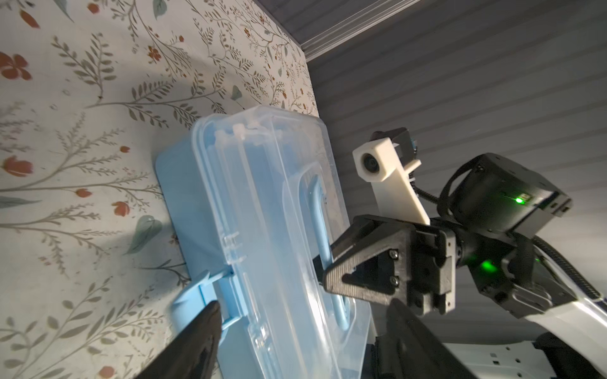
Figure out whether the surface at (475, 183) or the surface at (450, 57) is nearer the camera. the surface at (475, 183)
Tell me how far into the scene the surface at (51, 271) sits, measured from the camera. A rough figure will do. 13 cm
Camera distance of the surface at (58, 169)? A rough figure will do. 14 cm
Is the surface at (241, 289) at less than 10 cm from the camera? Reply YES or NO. NO
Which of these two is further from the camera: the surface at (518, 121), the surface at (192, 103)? the surface at (518, 121)
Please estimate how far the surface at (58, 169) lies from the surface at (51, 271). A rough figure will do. 6 cm
